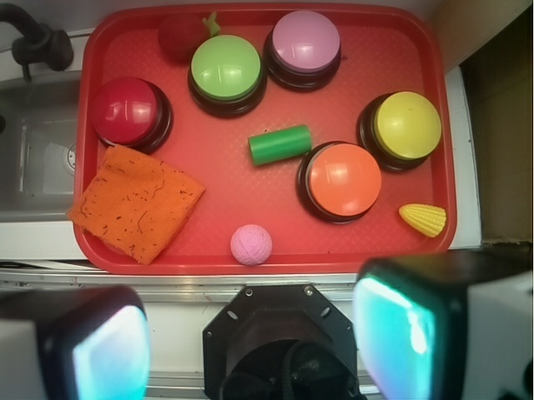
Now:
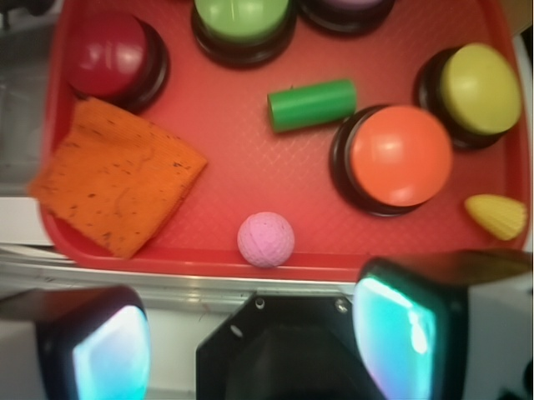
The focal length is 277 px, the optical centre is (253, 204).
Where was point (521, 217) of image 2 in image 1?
[442, 219]
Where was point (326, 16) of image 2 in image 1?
[289, 77]
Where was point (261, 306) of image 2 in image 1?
[250, 294]
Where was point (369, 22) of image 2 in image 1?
[321, 80]
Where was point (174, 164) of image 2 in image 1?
[180, 191]
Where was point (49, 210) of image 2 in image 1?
[86, 230]
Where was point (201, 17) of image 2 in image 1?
[197, 83]
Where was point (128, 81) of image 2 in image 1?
[142, 130]
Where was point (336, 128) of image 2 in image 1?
[300, 160]
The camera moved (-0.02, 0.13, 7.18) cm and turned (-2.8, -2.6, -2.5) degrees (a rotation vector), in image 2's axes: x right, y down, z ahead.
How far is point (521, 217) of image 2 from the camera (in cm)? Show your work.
Match in image 1: (442, 219)
Lens distortion: too large to triangulate
Estimated depth ≈ 18.8 cm
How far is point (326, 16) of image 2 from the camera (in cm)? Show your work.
Match in image 1: (289, 77)
Lens distortion: too large to triangulate
Estimated depth ≈ 20.2 cm
